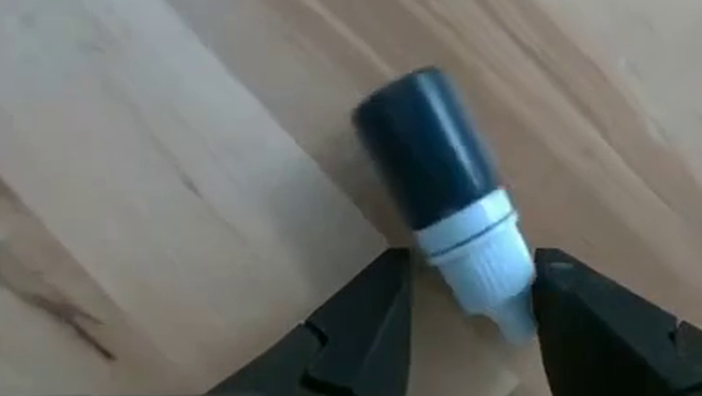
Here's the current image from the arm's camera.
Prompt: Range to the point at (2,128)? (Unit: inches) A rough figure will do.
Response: about 5in

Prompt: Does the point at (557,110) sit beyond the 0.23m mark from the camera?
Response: no

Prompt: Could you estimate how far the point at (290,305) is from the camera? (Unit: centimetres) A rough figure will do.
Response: about 11cm

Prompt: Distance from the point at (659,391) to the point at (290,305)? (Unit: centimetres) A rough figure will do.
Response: about 7cm

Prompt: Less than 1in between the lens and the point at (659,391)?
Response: no

